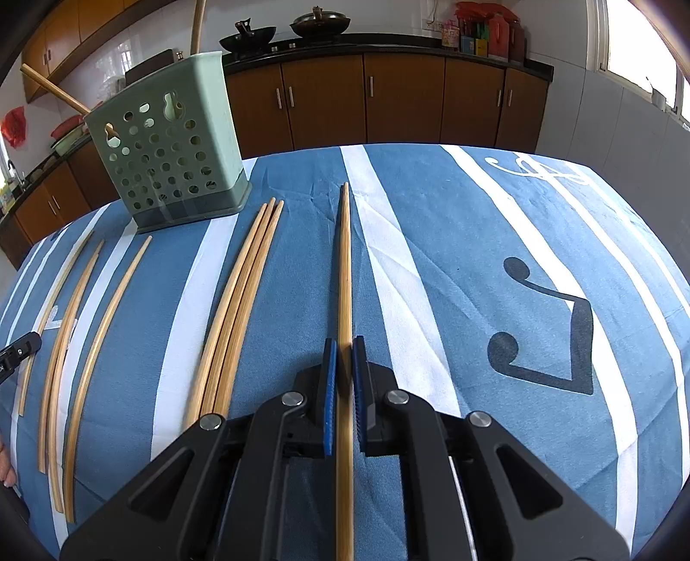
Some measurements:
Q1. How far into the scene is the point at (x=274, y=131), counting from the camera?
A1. Around 1.139 m

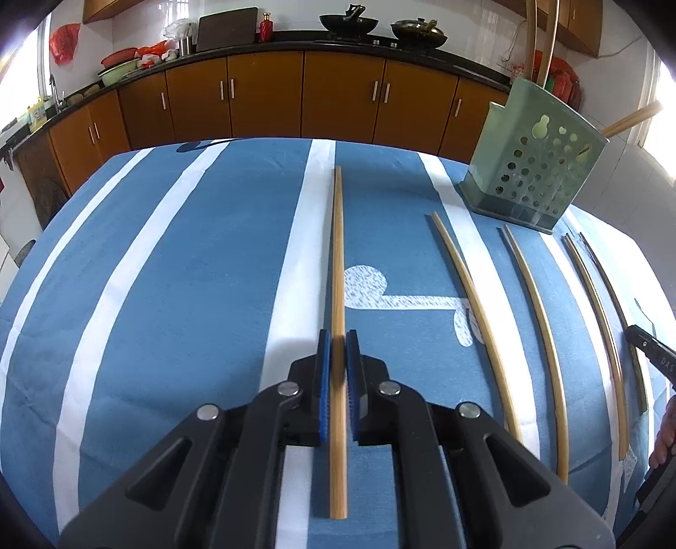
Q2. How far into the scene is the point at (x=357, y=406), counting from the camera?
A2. Around 0.069 m

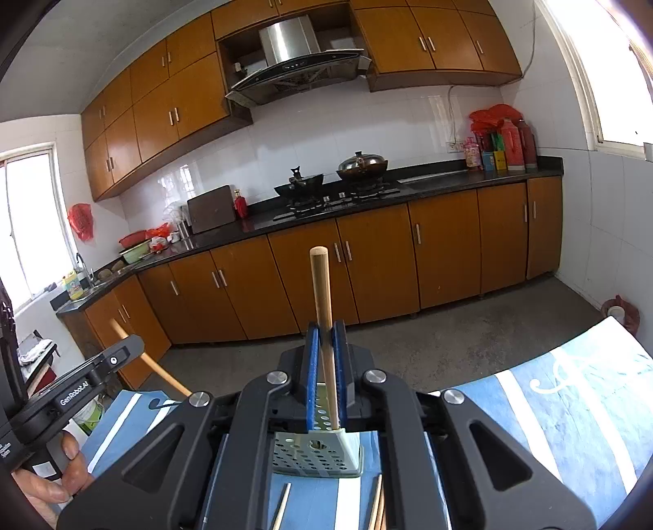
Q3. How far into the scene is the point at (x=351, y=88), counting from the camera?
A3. Around 1.462 m

